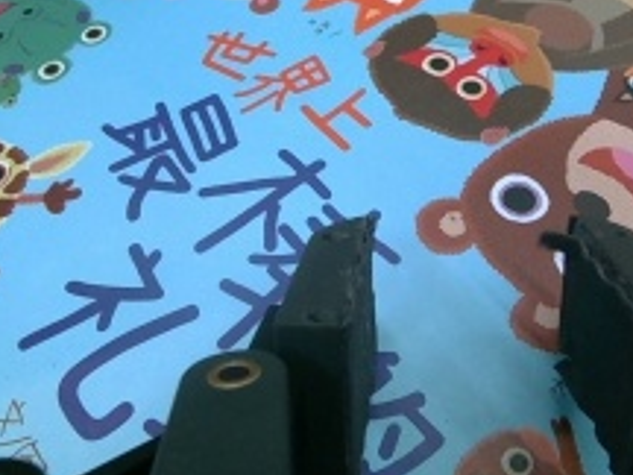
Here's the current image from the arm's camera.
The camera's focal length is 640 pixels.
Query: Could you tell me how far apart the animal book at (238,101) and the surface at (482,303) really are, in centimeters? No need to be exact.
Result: About 7 centimetres, straight-line.
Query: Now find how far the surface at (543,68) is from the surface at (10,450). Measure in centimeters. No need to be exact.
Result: 13 centimetres
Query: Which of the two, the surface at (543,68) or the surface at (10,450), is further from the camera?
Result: The surface at (543,68) is further away.
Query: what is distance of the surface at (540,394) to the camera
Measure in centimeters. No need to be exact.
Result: Roughly 10 centimetres from the viewpoint.
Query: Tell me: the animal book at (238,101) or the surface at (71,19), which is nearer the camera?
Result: The animal book at (238,101) is in front.
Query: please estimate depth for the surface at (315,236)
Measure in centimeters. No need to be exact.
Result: Roughly 9 centimetres.
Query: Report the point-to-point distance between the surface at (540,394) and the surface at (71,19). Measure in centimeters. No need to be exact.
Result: 15 centimetres
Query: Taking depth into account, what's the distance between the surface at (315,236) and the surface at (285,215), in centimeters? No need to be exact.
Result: Roughly 4 centimetres in a straight line.
